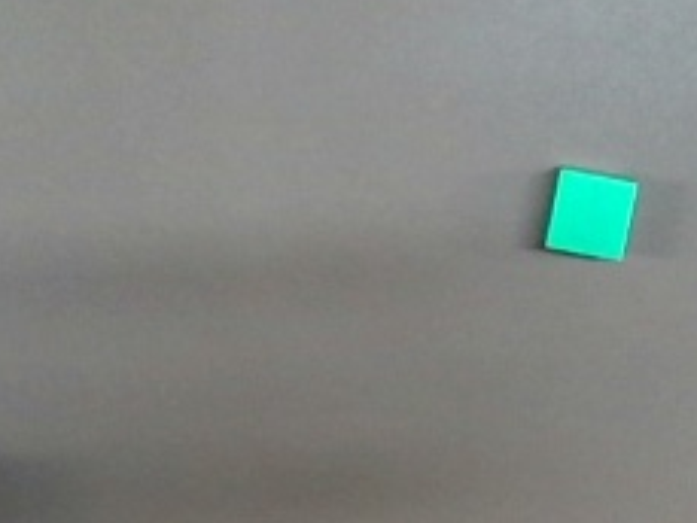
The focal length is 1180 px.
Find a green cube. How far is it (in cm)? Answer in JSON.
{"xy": [595, 202], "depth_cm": 52.0}
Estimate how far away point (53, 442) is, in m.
0.596
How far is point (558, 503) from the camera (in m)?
0.588
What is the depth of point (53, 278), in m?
0.572
